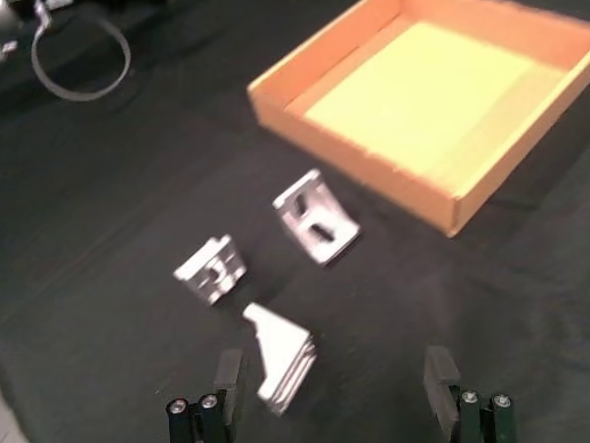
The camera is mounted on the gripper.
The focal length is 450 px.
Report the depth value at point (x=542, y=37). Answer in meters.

0.367 m

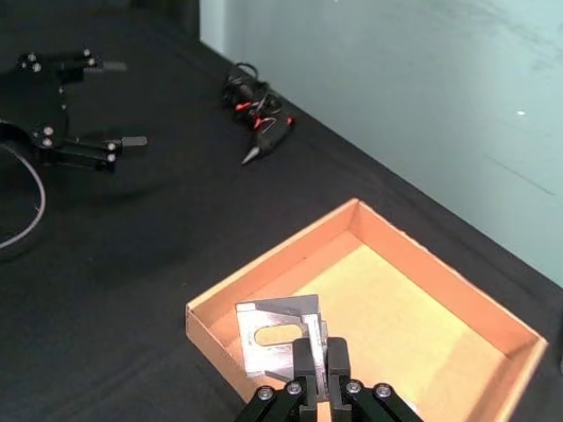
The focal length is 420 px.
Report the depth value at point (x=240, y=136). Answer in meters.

0.521 m

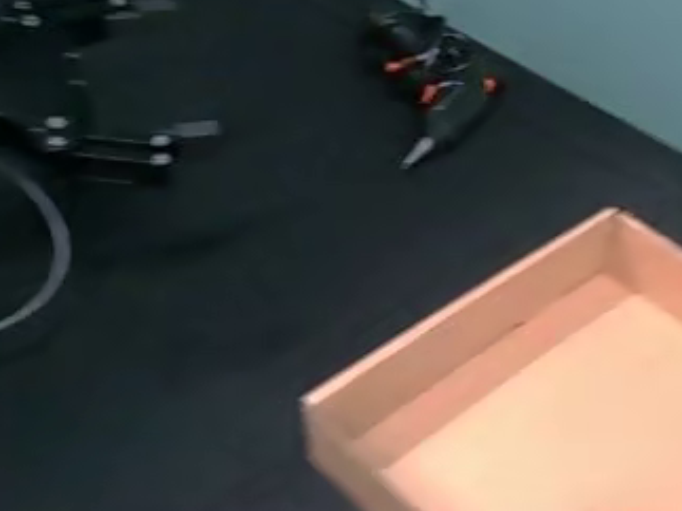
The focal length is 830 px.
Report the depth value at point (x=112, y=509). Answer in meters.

0.346 m

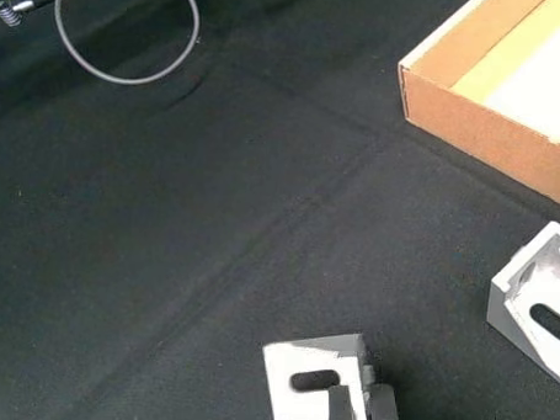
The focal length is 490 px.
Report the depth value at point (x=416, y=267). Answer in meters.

0.223 m

